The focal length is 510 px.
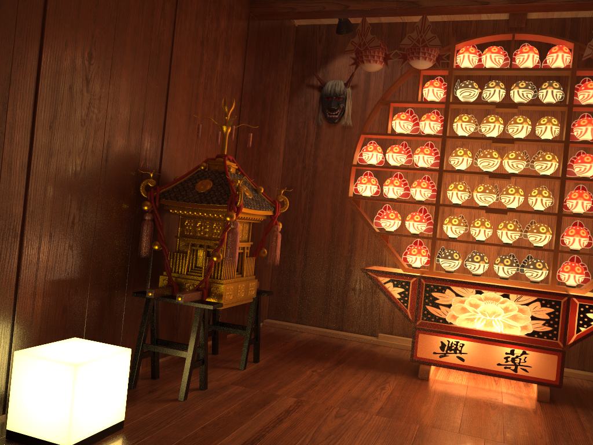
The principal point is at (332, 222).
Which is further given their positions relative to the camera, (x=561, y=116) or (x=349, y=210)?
(x=349, y=210)

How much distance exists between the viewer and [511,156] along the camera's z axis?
3181 millimetres

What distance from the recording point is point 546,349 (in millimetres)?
2967

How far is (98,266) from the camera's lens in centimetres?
242

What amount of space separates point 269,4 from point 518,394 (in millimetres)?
2973

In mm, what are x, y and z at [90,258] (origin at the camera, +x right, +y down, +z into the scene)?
(-1117, 167, 2361)

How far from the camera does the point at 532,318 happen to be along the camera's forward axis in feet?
9.83

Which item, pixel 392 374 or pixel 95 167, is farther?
pixel 392 374

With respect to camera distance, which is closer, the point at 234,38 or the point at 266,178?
the point at 234,38

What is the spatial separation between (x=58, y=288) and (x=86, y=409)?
2.05 ft

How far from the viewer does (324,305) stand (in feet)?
13.7

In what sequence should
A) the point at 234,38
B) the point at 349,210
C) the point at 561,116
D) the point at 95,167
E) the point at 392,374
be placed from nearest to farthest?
the point at 95,167, the point at 392,374, the point at 234,38, the point at 561,116, the point at 349,210

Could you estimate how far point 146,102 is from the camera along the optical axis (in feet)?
8.63

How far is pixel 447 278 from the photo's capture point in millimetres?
3473

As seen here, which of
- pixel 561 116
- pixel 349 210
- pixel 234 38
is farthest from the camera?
pixel 349 210

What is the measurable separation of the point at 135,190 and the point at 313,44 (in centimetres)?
229

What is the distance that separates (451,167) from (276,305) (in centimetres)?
182

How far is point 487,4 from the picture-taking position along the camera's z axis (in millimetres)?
3070

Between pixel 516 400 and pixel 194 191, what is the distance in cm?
211

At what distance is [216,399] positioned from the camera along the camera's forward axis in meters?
2.43

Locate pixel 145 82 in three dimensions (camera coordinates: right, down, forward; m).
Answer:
(-0.95, -0.71, 2.61)

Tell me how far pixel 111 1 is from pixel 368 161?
5.91ft

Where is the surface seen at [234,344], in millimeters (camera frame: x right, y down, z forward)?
(-670, 833, 3498)
